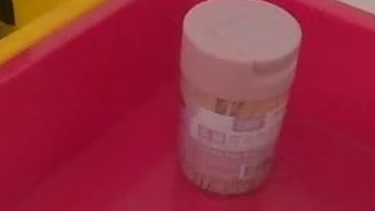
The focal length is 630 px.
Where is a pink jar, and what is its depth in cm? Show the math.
Position in the image: (236, 95)
Edge pixels: (180, 92), (288, 100)
Span in pixels = sqrt((288 - 180)^2 + (100 - 92)^2) = 108 px
Real span ≈ 4.6 cm
Depth = focal length * real span / span in pixels = 630 * 4.6 / 108 = 26.8 cm
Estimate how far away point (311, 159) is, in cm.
32.2
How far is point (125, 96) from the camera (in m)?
0.323
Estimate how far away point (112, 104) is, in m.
0.315
